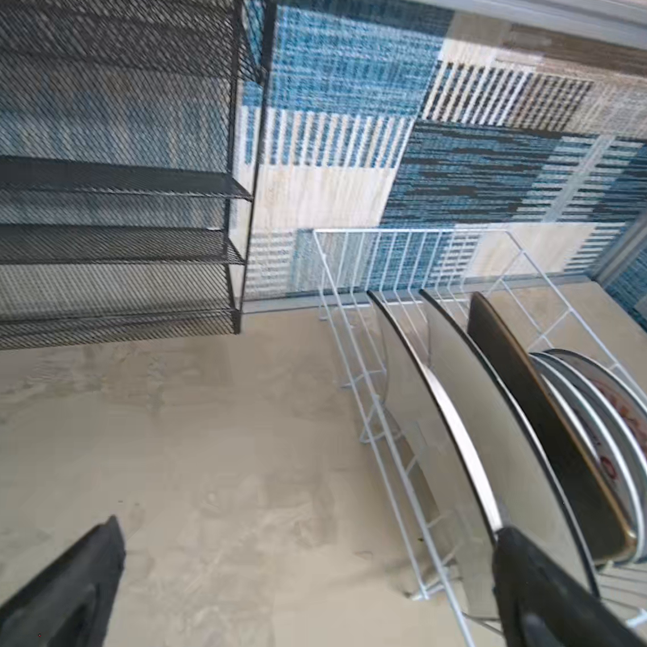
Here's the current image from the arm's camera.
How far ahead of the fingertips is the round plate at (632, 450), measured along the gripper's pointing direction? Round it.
Close to 7 in.
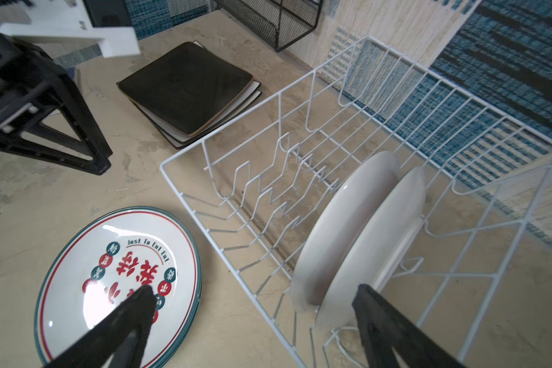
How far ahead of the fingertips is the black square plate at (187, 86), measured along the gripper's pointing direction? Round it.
Close to 16 in.
